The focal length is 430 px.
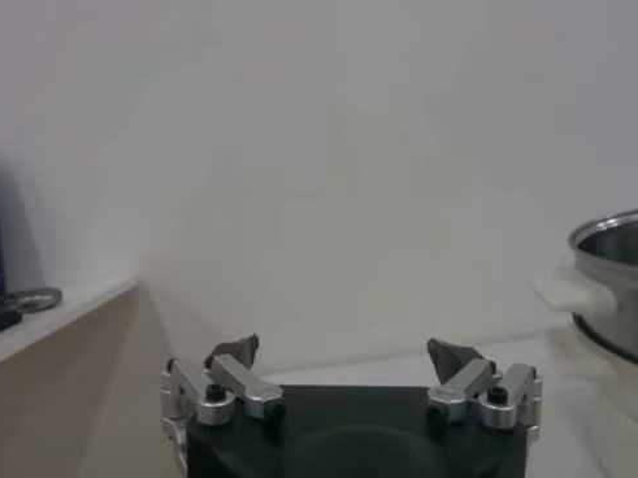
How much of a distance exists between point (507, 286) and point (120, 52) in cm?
72.2

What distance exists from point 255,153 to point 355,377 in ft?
1.26

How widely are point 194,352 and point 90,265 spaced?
23.9 centimetres

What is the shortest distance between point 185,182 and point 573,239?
1.855 ft

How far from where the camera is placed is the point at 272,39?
2.163 feet

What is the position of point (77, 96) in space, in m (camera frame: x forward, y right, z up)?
(0.713, -0.399, 0.234)

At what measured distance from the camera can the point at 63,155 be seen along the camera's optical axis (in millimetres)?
732

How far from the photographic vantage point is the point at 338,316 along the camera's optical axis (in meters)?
0.71

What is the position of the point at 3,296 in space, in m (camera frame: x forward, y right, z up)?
(0.643, -0.473, -0.087)

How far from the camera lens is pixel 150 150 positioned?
0.71 metres

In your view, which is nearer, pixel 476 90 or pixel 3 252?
pixel 476 90

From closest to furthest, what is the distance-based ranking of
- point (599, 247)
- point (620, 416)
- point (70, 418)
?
point (620, 416) < point (599, 247) < point (70, 418)

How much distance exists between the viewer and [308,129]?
0.67 meters

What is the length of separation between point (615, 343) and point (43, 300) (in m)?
0.67

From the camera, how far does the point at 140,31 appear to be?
2.240 ft

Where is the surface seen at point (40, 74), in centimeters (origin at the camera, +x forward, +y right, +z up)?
(71.5, -46.0, 27.1)

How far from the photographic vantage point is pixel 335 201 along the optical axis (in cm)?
68.5

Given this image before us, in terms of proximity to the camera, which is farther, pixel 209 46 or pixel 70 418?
pixel 70 418

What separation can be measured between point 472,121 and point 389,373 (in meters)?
0.40

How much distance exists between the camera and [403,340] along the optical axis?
27.70 inches

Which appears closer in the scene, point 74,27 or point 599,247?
point 599,247

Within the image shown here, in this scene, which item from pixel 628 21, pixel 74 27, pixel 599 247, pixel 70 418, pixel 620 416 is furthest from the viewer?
pixel 70 418

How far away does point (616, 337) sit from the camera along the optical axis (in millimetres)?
321
